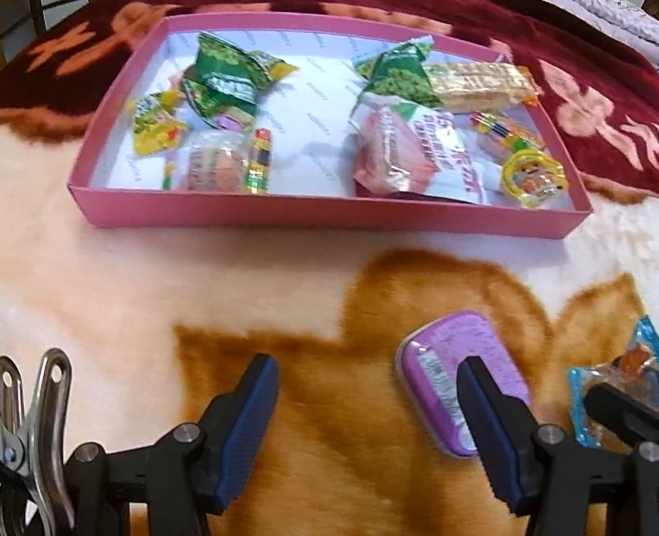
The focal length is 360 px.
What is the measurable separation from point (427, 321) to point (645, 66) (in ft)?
2.393

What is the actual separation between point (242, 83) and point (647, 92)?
28.43 inches

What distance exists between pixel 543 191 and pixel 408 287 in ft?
0.303

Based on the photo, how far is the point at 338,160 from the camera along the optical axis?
7.72 inches

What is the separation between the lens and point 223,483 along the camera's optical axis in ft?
0.220

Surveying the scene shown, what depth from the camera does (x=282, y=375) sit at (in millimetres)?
144

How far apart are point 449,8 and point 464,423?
55.0 cm

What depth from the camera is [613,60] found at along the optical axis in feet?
1.400

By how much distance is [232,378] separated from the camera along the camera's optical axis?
0.140 meters

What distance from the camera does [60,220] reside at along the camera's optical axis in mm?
160

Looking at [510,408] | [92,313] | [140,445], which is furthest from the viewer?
[92,313]

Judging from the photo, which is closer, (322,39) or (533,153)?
(533,153)

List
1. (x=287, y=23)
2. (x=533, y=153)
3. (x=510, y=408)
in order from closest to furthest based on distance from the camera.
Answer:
(x=510, y=408) < (x=533, y=153) < (x=287, y=23)

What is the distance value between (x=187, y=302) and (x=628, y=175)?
0.383 metres

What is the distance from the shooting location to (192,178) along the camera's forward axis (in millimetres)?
154

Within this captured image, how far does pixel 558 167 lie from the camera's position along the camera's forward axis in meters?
0.171

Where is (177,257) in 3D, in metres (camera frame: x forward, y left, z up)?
(0.160, 0.072, 0.005)

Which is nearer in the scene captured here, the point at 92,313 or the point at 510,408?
the point at 510,408

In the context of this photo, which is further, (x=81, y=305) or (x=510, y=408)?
(x=81, y=305)

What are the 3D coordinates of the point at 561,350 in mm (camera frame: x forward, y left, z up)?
(163, -124, -45)

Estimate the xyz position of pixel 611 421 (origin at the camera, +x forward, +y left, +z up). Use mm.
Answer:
(111, -120, -68)

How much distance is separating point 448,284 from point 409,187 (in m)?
0.053

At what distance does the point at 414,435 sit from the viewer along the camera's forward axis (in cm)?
13.7
